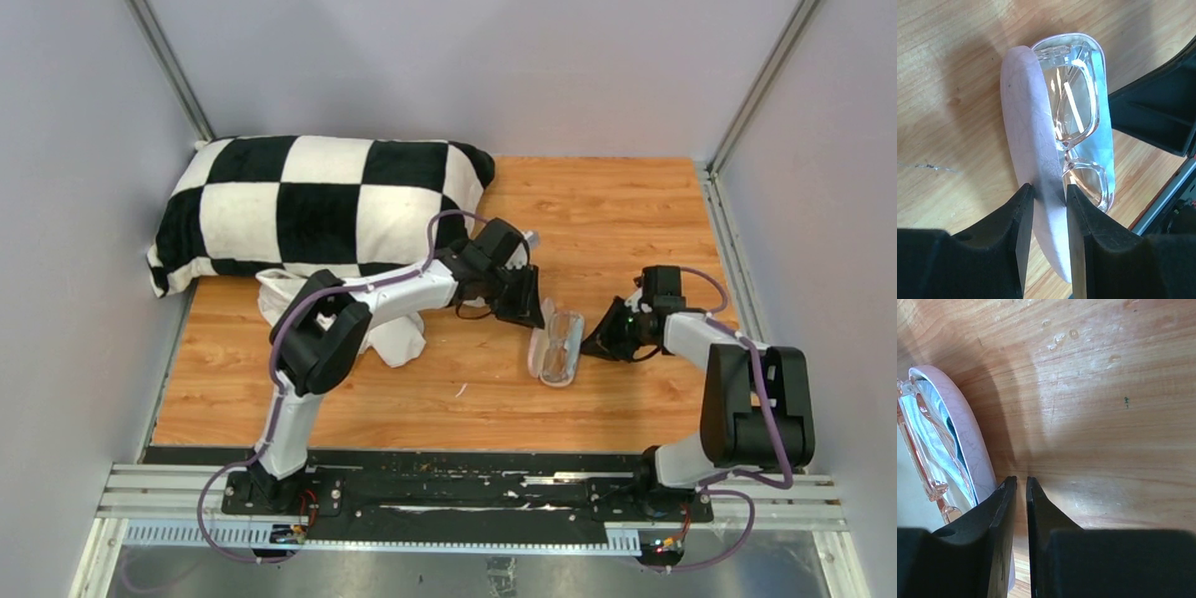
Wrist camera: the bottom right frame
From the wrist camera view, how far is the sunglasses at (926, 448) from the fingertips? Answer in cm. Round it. 6
